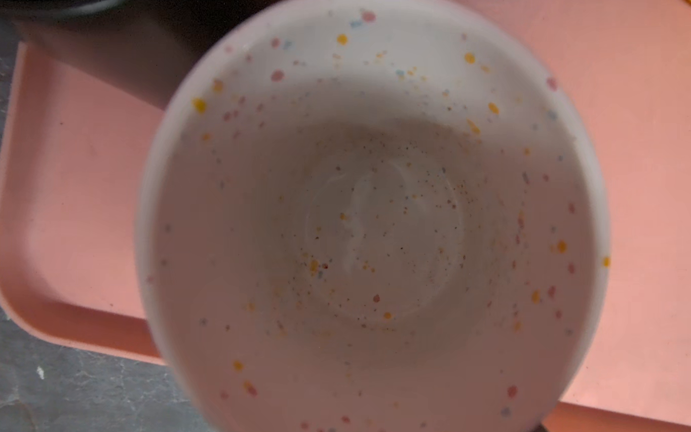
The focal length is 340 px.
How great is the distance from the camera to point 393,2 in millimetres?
66

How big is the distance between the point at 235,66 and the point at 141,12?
1.8 cm

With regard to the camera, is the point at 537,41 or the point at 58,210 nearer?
the point at 537,41

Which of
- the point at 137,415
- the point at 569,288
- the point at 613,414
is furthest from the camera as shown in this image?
the point at 137,415

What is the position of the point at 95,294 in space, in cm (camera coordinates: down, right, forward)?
(3.4, -11.0, 17.2)

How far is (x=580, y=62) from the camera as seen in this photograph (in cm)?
14.8

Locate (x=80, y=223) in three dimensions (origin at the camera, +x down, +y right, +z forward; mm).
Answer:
(4, -115, 173)

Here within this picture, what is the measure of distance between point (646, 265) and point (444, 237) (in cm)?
10.3

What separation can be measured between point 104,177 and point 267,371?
0.132 m

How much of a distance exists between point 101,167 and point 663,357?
27.5cm

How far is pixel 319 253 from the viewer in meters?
0.149

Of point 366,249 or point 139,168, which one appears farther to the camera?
point 139,168

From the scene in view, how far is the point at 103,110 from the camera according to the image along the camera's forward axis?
17.2cm

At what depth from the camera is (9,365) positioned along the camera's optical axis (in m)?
0.179

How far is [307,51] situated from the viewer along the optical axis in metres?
0.076

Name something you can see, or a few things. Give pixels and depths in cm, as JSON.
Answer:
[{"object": "speckled white cup", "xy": [372, 223], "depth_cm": 14.7}]

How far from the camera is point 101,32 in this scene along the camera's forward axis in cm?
7.2

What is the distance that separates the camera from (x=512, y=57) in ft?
0.204
